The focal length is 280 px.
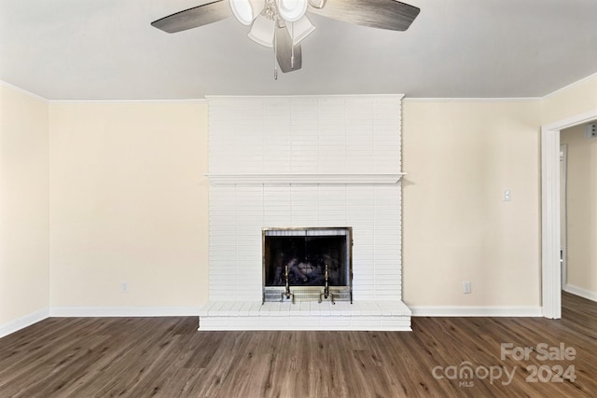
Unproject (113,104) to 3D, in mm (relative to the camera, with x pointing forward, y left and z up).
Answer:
(2992, 2013, 1024)

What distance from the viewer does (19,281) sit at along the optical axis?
270 cm

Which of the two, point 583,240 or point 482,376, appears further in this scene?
point 583,240

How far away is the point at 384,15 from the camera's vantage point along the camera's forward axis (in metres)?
1.21

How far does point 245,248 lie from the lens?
2943mm

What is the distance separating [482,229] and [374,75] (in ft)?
6.55

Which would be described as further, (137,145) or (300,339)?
(137,145)

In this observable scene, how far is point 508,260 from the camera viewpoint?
2949 millimetres

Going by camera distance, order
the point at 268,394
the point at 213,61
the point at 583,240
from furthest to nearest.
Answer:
the point at 583,240, the point at 213,61, the point at 268,394

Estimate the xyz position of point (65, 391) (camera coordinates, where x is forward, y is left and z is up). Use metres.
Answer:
(1.84, 1.56, -1.29)

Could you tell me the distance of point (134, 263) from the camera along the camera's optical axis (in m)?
2.99

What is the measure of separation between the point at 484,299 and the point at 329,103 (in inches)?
104

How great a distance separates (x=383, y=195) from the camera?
9.59 feet

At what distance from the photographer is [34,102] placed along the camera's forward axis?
284 centimetres

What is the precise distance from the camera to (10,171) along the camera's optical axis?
2625 millimetres

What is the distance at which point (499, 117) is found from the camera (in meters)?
2.96

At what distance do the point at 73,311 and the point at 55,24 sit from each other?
2.80 m

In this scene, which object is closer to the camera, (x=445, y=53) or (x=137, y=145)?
(x=445, y=53)

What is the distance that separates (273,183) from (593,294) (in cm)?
413

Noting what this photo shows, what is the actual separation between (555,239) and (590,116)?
1.22 meters

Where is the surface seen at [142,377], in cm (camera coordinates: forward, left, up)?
(196, 112, -128)

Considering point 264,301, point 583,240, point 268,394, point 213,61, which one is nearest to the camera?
point 268,394

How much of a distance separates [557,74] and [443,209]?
149cm
